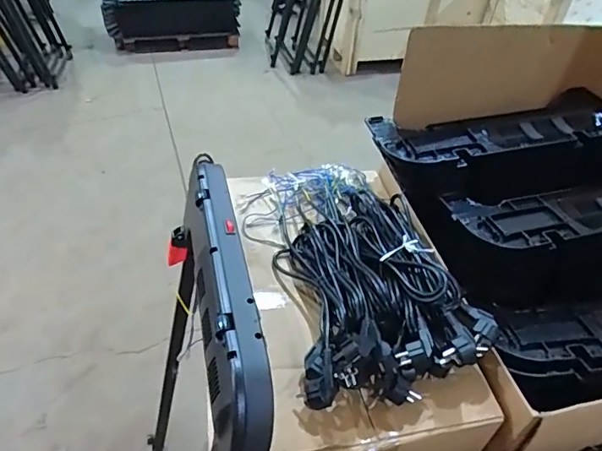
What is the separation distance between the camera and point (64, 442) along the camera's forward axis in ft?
4.882

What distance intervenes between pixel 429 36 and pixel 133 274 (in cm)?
149.8

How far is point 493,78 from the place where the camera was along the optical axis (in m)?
0.952

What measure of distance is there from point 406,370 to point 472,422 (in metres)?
0.102

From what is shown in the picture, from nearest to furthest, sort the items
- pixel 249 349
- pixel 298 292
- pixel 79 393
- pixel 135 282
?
pixel 249 349, pixel 298 292, pixel 79 393, pixel 135 282

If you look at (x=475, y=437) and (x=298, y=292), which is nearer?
(x=475, y=437)

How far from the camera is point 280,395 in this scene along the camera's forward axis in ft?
2.077

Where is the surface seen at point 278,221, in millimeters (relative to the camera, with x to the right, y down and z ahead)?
(-41, -7, 881)

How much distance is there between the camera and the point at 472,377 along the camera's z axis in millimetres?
670

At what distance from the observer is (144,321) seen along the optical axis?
178.8 centimetres

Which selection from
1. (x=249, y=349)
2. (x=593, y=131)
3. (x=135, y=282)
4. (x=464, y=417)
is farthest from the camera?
(x=135, y=282)

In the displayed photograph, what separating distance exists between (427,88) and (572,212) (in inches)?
13.57

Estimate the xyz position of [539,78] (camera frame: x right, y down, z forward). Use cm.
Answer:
(47.7, -29.6, 96.9)

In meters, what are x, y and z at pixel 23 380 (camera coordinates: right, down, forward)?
(-0.930, 0.520, 1.620)

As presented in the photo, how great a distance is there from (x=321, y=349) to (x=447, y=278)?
197mm

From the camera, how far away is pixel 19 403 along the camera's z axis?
5.097 ft

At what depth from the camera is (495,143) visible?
88.0 cm

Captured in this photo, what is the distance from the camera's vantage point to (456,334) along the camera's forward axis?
62.3 centimetres

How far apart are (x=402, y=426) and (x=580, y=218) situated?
0.483 m

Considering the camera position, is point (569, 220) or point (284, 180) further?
point (284, 180)

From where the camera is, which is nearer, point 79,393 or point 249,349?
point 249,349

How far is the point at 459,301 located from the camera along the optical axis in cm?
67.1

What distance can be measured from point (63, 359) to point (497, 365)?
1.523 meters
